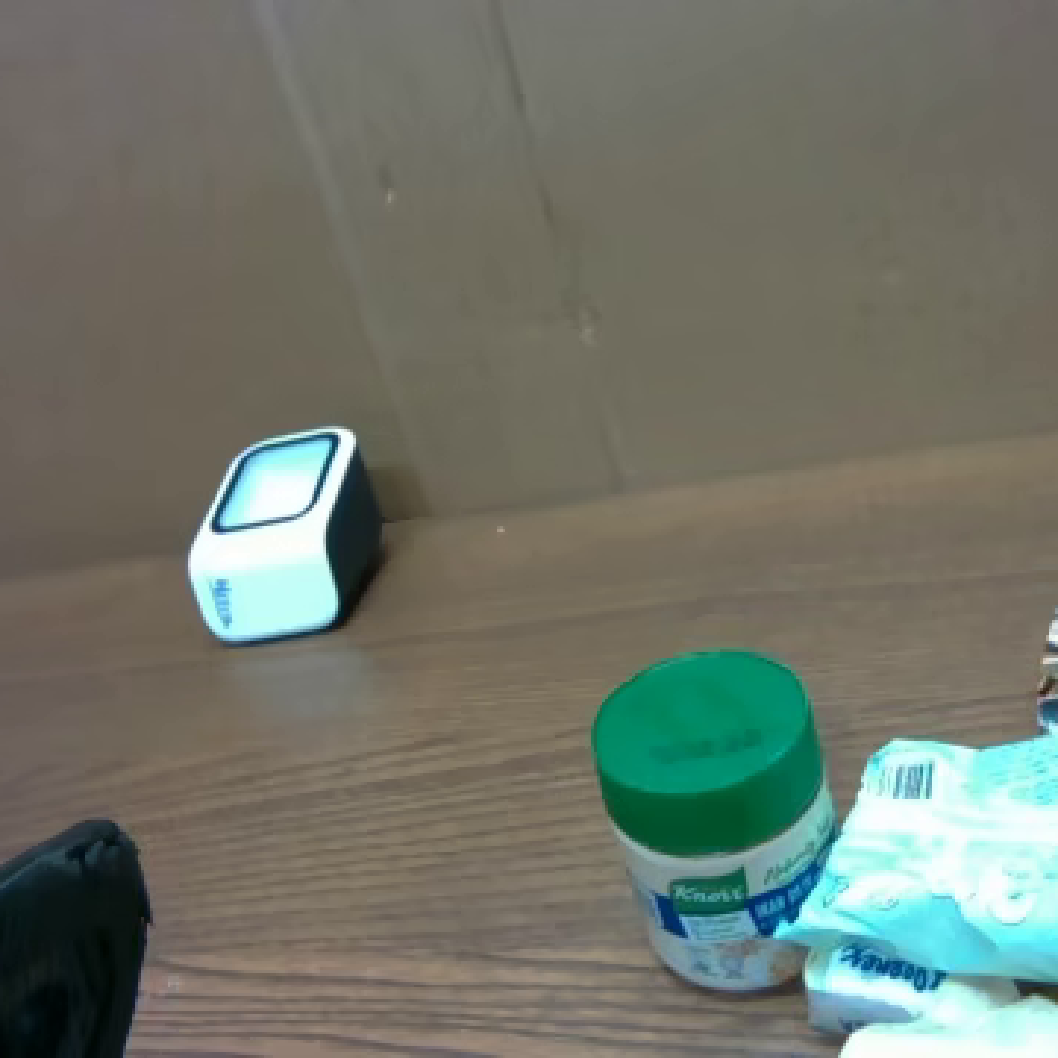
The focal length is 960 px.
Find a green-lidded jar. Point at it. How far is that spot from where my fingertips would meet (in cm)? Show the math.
Where the fingertips would meet: pixel (639, 874), depth: about 9.5 cm
Green-lidded jar: pixel (703, 739), depth: about 27.0 cm
Ahead = object depth - fingertip depth = 27.0 - 9.5 = 17.5 cm
Right of the fingertips: about 1.8 cm
Down from the fingertips: about 2.6 cm
Straight-line distance = sqrt(ahead^2 + right^2 + down^2) = sqrt(17.5^2 + 1.8^2 + 2.6^2) = 17.8 cm
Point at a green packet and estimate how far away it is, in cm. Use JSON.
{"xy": [980, 824], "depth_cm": 25.6}
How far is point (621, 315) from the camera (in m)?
0.606
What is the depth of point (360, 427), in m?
0.683
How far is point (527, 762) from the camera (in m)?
0.413
